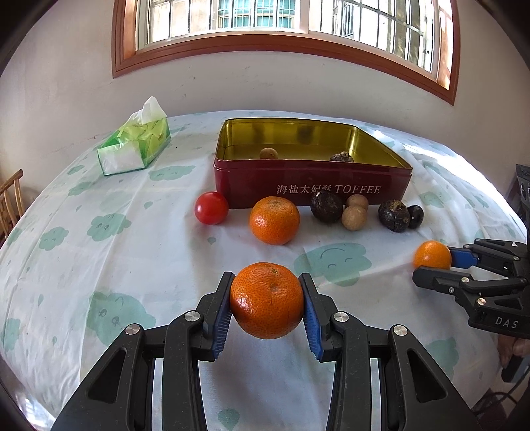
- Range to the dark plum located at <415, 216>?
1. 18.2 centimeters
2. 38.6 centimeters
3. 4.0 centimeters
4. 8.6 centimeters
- 1
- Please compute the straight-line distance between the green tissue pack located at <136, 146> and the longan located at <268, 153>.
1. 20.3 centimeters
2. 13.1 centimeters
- 1
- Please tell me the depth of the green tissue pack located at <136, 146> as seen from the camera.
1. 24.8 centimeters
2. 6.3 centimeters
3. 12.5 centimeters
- 1
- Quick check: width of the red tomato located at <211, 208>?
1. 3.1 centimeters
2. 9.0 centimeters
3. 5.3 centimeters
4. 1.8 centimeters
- 1
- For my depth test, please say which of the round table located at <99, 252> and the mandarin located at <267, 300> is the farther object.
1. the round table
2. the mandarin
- 1
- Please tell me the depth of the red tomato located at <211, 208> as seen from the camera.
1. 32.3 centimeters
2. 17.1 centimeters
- 2
